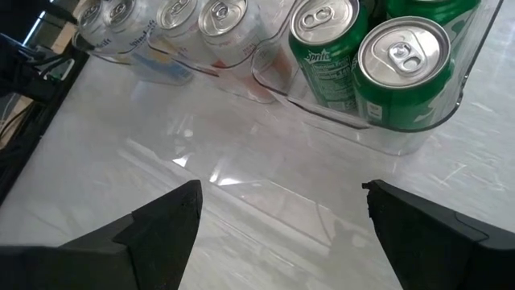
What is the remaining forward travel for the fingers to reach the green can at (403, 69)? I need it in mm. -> Looks like 81 mm.
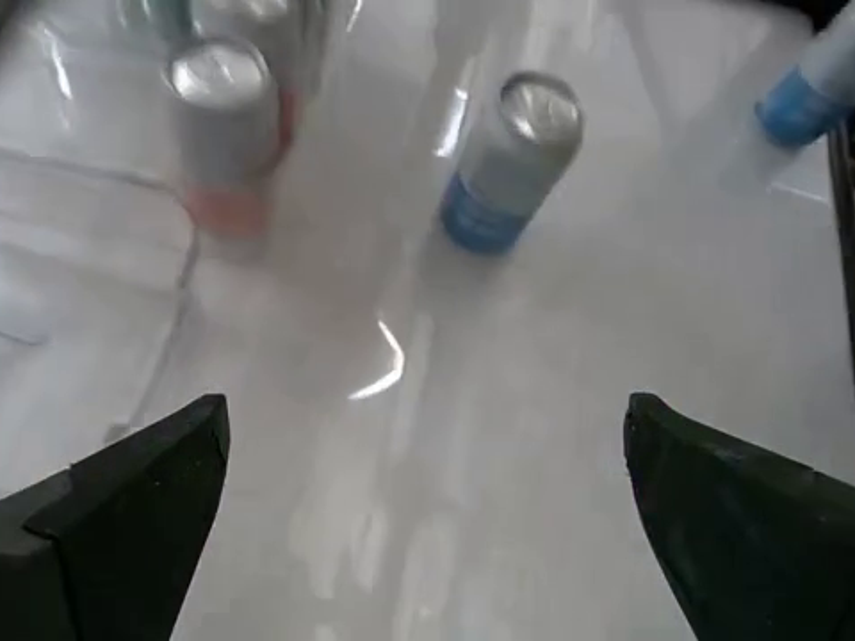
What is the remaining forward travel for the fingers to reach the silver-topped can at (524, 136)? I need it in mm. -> Looks like 251 mm.
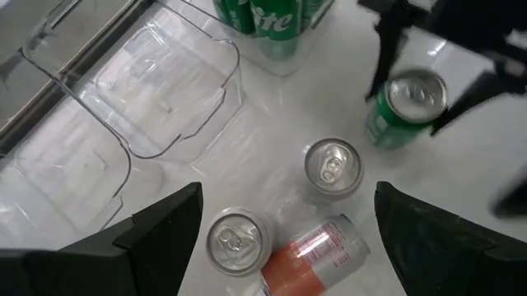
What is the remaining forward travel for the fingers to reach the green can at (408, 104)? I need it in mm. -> Looks like 162 mm.
